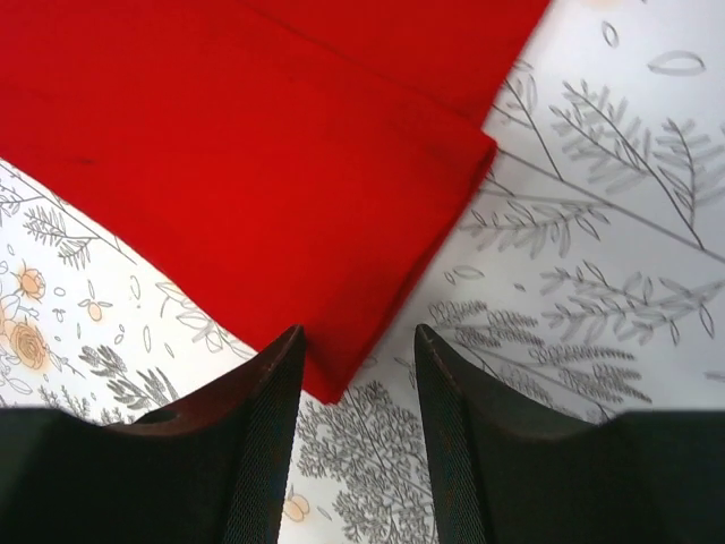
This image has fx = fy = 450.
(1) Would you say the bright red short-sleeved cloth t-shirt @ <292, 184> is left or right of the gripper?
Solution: Left
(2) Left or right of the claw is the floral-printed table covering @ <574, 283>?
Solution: Right
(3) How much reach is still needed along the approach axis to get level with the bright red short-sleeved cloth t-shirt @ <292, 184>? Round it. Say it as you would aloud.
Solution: Four centimetres
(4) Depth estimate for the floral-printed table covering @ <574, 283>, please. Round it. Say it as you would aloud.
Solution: Thirteen centimetres
